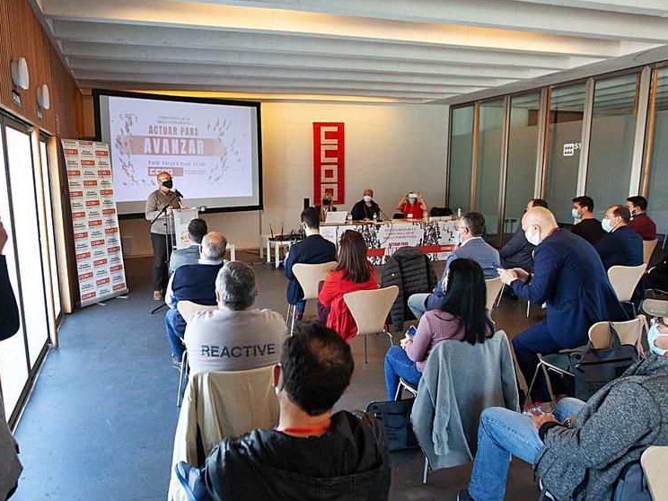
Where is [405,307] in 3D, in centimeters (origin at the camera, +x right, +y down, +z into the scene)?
(66, 56, 486)

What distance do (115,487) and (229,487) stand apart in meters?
1.54

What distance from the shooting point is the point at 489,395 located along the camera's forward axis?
2463mm

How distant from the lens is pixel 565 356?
3.23 m

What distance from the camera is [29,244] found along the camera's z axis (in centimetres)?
384

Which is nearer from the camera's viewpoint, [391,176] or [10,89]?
[10,89]

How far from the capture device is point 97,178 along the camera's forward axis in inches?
229

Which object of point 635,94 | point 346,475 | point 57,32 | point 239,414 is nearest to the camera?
point 346,475

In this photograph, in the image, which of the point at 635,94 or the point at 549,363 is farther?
the point at 635,94

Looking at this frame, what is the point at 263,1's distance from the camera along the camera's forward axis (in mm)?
4157

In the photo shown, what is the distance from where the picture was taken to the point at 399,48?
20.8 ft

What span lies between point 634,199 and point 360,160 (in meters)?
5.74

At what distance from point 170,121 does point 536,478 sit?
687 cm

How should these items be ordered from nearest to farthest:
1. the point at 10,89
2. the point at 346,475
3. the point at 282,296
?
1. the point at 346,475
2. the point at 10,89
3. the point at 282,296

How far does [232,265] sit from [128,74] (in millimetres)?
5999

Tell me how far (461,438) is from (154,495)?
153 cm

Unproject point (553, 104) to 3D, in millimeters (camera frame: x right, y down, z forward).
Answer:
(3852, -2611, 9541)

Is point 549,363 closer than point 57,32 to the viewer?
Yes

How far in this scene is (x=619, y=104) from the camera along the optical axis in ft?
27.4

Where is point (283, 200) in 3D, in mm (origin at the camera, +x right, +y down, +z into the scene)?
(-1134, -1062, 10432)

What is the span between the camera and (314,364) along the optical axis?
4.36ft

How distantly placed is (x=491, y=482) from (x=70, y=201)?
5105 millimetres

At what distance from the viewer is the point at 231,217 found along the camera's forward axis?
987cm
